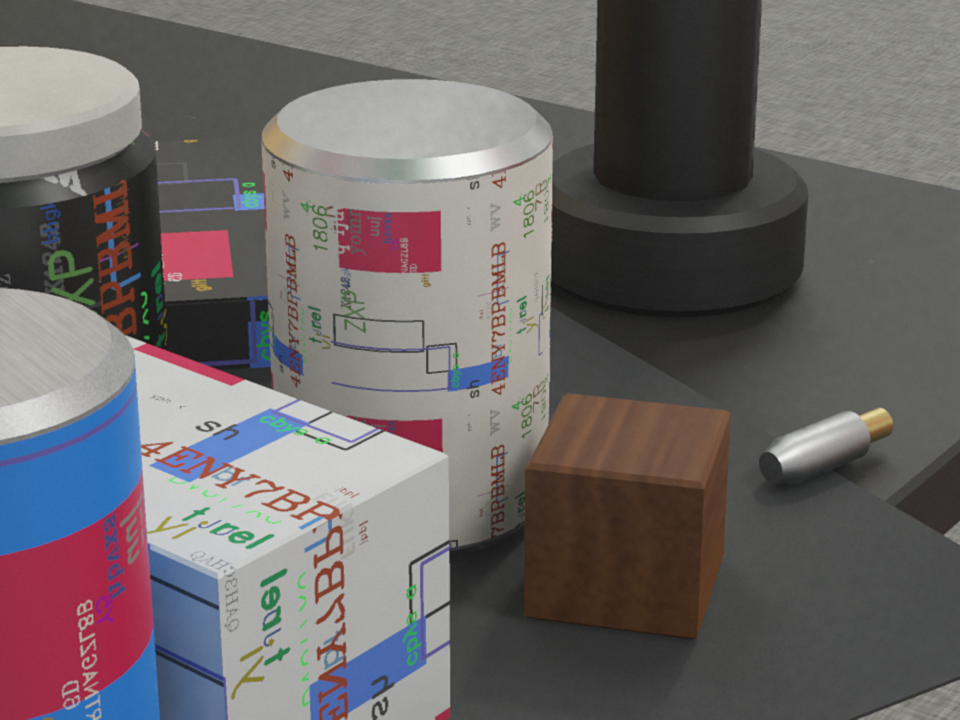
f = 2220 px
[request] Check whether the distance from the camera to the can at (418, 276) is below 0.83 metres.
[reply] Yes
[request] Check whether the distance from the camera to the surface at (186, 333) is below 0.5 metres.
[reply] No
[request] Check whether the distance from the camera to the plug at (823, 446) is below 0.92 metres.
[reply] Yes
